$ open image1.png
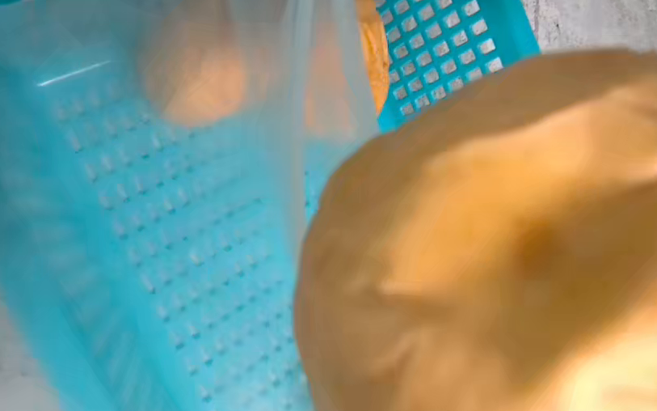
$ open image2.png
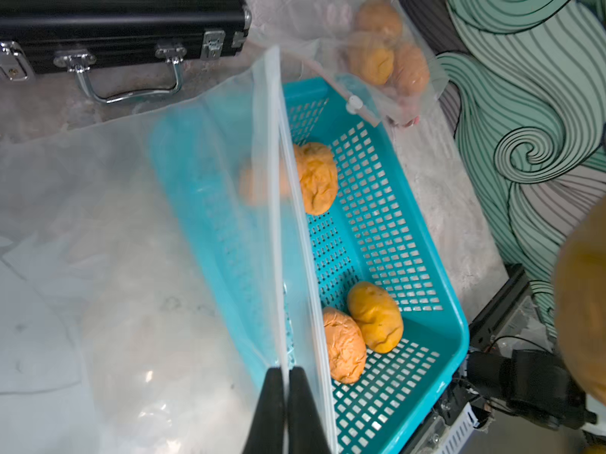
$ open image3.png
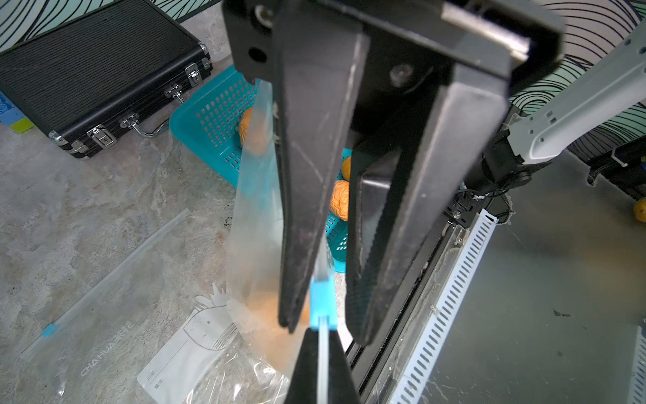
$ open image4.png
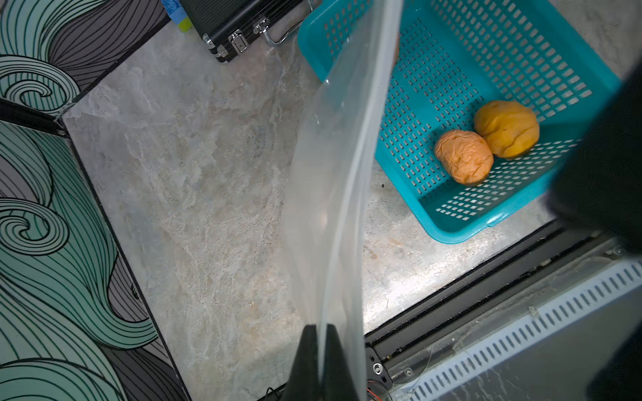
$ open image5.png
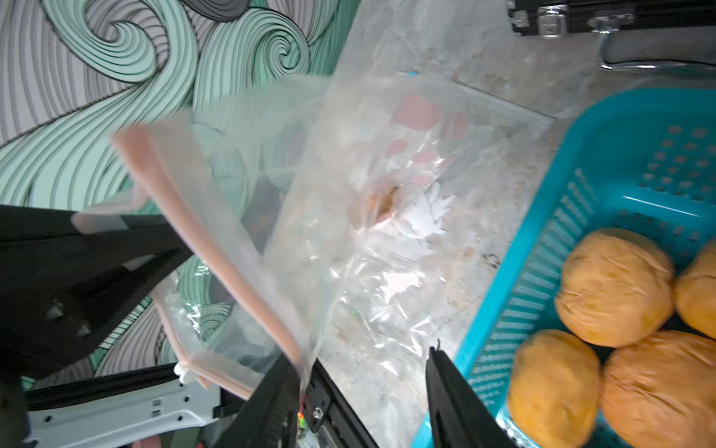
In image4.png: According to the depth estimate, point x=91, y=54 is 48.2 centimetres from the camera.
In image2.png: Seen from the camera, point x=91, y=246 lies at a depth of 24.3 centimetres.
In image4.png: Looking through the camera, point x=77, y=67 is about 48.6 centimetres away.
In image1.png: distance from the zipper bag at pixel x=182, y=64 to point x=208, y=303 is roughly 12.1 centimetres
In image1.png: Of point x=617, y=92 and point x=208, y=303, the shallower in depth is point x=617, y=92.
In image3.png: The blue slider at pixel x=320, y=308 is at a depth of 7.5 centimetres.
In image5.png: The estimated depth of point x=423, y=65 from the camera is 42.1 centimetres.
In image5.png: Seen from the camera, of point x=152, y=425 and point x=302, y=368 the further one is point x=152, y=425.
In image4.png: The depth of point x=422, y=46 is 39.4 centimetres.
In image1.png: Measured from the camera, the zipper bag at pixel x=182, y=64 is 28.4 centimetres away.
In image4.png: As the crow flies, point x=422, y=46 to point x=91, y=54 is 67.8 centimetres.
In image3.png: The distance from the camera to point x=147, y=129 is 44.6 centimetres.
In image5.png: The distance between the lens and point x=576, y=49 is 28.8 centimetres.
